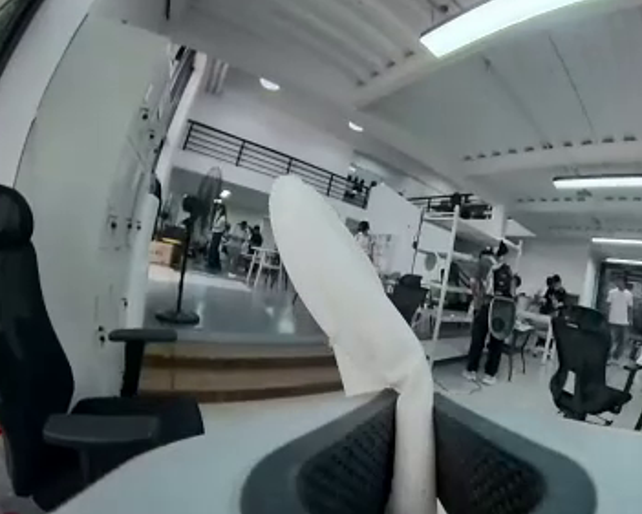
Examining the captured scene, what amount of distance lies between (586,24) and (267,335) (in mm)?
3670

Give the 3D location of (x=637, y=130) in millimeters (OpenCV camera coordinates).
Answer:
(2810, -1254, 1290)

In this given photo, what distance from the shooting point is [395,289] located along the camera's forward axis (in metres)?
3.110

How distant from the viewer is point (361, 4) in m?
1.553

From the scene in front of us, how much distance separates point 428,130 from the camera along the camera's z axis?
2.994 meters

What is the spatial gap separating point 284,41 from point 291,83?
38.9cm

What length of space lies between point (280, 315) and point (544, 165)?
150.07 inches

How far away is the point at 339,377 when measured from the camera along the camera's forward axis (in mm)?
2318

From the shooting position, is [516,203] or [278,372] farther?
[516,203]

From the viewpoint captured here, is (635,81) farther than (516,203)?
No

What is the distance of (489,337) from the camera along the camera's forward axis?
2557 millimetres

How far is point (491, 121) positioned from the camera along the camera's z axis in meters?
2.328

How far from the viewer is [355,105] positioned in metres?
2.634

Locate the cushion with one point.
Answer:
[333, 277]

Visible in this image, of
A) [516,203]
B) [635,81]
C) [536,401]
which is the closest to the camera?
[635,81]

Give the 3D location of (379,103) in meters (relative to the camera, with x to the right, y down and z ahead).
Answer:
(0.562, -1.707, 2.763)

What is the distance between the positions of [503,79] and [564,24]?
2.460ft

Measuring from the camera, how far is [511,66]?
153.5 cm
